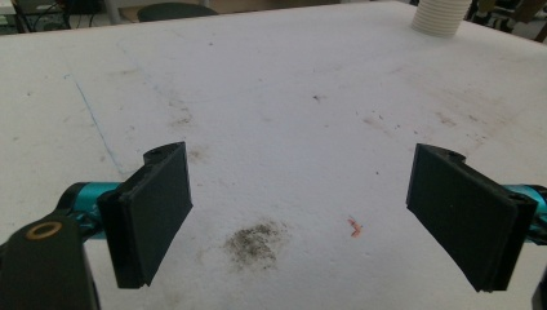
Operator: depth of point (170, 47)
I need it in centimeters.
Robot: 31.9 centimetres.
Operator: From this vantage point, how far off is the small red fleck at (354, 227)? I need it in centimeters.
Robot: 15.2 centimetres.
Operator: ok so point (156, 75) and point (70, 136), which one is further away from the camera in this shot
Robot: Point (156, 75).
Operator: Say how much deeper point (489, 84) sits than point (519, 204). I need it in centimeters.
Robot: 26.7 centimetres.
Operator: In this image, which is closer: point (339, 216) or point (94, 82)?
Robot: Point (339, 216).
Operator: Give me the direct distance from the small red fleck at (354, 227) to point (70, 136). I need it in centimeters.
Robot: 19.0 centimetres.
